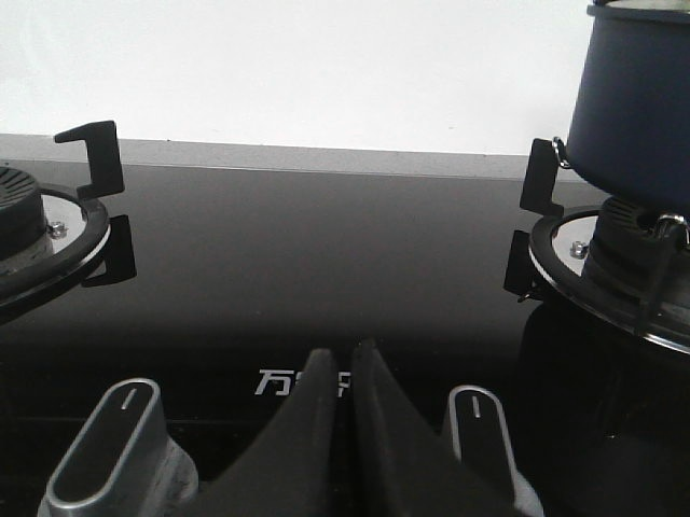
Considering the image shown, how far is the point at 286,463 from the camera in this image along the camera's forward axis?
0.212 feet

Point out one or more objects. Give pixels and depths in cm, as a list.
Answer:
- pot (636, 108): 24.3 cm

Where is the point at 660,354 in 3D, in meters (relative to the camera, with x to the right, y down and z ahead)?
(0.148, 0.055, 0.252)

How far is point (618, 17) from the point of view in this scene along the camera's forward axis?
0.244 metres

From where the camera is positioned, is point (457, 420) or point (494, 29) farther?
point (494, 29)

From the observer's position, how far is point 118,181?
1.206 feet

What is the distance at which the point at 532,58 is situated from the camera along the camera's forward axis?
51.5cm

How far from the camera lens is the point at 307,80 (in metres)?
0.524

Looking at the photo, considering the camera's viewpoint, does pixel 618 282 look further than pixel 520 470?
Yes

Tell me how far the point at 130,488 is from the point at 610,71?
25.9 cm

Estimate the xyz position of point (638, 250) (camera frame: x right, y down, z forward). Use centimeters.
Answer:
(15.4, 0.7, 28.1)

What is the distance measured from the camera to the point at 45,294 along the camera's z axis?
27.8cm

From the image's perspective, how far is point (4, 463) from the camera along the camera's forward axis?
18.4 centimetres

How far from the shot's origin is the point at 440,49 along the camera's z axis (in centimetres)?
51.2

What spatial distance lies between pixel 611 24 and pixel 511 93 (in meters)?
0.283

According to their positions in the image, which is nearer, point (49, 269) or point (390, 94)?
point (49, 269)

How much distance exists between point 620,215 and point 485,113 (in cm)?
25.7

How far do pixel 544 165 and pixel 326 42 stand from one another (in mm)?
257
